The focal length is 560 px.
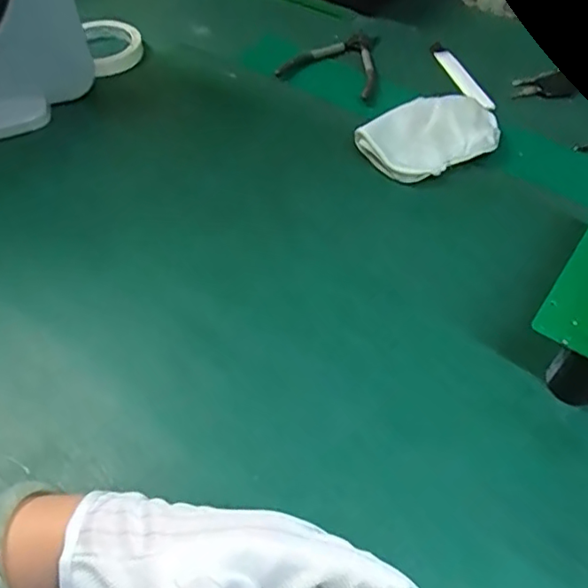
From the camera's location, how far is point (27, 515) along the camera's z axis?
276mm

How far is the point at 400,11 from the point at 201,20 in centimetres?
28.7

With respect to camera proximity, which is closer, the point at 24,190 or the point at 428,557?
the point at 428,557

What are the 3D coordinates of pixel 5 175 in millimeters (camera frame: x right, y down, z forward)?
(-273, -112, 529)

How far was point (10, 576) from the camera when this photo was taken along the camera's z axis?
262 millimetres

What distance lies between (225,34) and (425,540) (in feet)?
1.916

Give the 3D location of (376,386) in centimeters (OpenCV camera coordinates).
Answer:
(5.8, 6.5, 39.2)

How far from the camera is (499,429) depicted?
0.371 meters

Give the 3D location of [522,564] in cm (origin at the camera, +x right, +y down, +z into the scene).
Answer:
(13.2, 15.6, 32.2)

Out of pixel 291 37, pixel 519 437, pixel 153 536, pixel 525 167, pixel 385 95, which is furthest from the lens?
pixel 291 37

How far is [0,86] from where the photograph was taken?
549mm

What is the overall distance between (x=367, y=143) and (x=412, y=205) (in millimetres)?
75

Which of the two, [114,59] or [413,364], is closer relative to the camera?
[413,364]

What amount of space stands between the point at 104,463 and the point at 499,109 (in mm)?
509

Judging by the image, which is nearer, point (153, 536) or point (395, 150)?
point (153, 536)

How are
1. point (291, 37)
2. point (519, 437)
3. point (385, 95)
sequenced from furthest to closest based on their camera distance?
point (291, 37)
point (385, 95)
point (519, 437)

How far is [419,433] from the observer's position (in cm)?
37.2

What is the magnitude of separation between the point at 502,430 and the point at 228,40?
53.2 centimetres

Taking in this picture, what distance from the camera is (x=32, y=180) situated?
1.745 ft

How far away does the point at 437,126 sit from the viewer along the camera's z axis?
0.535 m

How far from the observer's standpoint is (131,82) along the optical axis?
629 millimetres

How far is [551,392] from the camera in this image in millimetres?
386

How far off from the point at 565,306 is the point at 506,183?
185 mm
